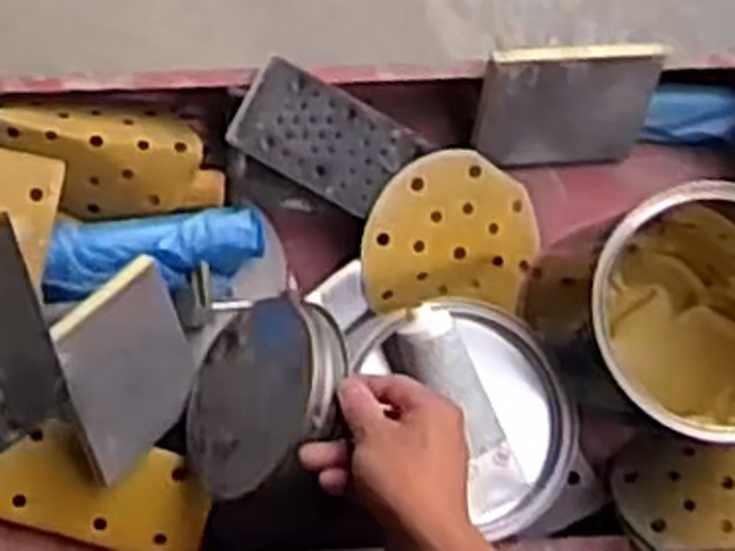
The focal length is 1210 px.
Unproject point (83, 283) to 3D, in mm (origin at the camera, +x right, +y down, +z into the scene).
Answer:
(-192, 6, 804)

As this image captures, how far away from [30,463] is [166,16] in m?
0.913

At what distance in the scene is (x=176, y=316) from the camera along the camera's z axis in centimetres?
80.0

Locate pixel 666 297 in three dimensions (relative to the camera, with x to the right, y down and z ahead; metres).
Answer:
(0.198, 0.012, 0.885)

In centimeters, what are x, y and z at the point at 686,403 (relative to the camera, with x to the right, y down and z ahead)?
(20.7, 8.4, 87.9)

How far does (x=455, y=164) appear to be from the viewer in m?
0.867

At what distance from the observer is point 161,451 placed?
818mm

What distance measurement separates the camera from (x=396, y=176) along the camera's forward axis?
857 mm

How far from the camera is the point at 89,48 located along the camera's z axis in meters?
1.567

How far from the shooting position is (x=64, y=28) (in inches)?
61.12

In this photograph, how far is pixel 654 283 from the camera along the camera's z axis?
894 millimetres

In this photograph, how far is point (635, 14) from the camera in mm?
1684

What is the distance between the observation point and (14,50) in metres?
1.541
